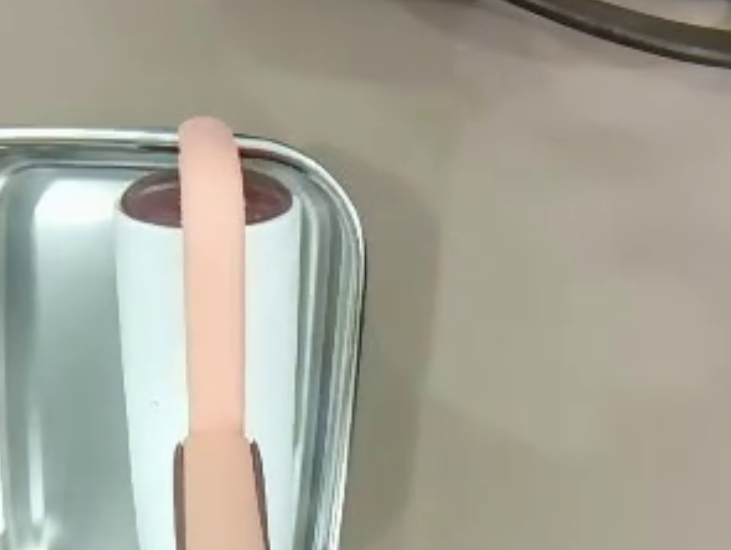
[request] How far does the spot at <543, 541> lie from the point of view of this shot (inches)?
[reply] 12 inches.
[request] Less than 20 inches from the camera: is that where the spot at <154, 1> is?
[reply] Yes.
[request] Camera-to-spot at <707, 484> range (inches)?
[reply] 12 inches.
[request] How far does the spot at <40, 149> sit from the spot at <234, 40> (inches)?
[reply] 3 inches.
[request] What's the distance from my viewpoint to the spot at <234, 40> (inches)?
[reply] 10 inches.
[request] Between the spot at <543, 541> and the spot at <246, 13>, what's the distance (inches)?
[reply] 8 inches.
